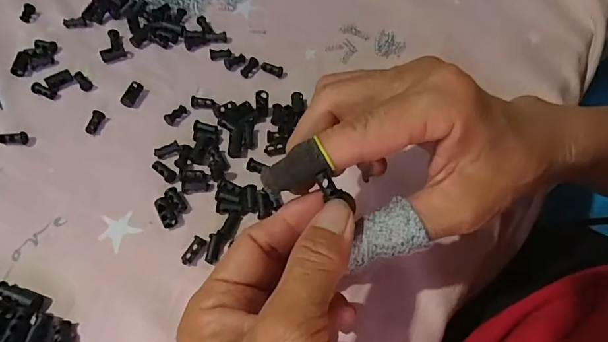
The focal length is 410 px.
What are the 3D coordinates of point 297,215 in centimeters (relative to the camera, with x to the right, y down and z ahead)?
(-0.3, 2.0, 18.6)

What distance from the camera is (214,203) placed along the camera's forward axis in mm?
256

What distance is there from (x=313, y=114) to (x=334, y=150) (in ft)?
0.087

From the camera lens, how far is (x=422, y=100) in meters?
0.170

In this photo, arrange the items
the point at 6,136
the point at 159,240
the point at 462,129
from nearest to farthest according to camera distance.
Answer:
the point at 462,129
the point at 159,240
the point at 6,136

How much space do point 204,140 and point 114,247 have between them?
8.6cm

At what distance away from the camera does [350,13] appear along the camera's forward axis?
357mm

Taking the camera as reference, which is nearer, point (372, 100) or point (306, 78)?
point (372, 100)

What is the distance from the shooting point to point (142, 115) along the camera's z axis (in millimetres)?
294

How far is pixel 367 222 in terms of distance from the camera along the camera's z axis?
18.4cm

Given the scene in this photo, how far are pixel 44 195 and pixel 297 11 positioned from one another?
24.1 centimetres

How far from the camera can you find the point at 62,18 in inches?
13.19

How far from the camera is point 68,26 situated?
13.16 inches

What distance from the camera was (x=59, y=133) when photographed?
281 mm

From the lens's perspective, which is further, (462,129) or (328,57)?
(328,57)

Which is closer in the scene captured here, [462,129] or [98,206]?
[462,129]

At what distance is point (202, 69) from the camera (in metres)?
0.319

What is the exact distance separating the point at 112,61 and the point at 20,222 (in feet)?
0.449

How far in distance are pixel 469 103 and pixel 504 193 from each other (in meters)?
0.047

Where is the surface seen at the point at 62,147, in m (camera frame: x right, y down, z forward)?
(-0.161, -0.016, 0.276)

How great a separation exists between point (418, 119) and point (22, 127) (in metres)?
0.263

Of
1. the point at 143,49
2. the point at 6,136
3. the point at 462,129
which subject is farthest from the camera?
the point at 143,49

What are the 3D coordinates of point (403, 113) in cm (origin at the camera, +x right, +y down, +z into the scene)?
(4.1, -2.4, 17.1)
